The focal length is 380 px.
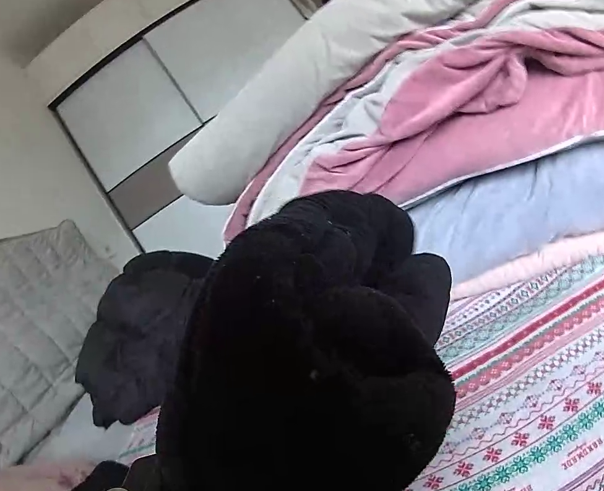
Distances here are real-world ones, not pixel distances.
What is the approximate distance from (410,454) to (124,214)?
7.571 feet

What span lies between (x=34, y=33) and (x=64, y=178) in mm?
1141

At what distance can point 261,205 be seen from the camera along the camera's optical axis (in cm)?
55.4

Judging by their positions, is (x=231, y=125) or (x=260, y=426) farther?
(x=231, y=125)

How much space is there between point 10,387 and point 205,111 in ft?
5.922

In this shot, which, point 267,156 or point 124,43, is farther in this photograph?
point 124,43

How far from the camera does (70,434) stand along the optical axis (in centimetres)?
66.1

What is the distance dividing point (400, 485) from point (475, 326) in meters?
0.405

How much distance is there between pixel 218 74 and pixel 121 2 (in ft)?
2.585

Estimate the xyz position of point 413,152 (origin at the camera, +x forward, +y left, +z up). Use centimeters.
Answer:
(45.8, -14.0, 12.0)

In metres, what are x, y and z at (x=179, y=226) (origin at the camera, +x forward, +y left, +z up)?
(2.188, 0.715, 0.127)

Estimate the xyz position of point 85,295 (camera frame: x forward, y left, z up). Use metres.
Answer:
(1.259, 0.804, -0.163)

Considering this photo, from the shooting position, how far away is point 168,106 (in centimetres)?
204.8

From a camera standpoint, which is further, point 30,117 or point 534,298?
point 30,117

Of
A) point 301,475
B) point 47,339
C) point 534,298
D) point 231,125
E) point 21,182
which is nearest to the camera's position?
point 301,475

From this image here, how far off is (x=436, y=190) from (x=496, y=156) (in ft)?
0.310

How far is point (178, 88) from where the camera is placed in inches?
80.06

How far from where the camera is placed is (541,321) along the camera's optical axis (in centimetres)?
35.7

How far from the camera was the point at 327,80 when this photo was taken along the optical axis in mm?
481

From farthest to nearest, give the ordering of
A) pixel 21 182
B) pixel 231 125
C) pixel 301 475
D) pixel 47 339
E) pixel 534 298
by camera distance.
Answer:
pixel 21 182 > pixel 47 339 > pixel 231 125 > pixel 534 298 > pixel 301 475

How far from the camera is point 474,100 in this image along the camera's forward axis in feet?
1.346

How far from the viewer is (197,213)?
2.197 metres

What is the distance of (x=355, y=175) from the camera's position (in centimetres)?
48.3
